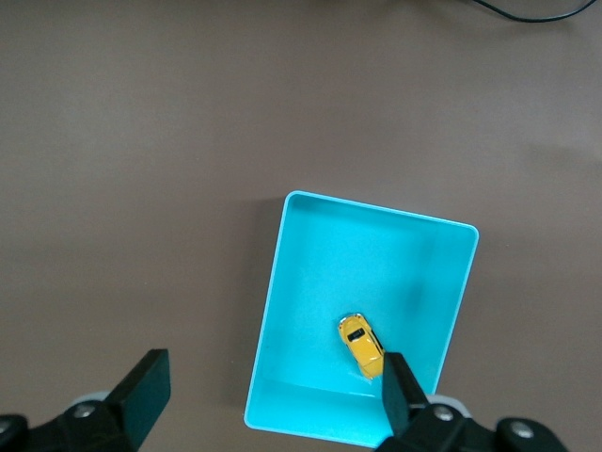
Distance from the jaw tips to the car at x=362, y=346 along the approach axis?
Roughly 35.4 cm.

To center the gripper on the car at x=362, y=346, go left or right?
I'm going with right.

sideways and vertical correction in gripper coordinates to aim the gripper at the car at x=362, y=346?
Go 10.1 cm to the right and 15.6 cm down.

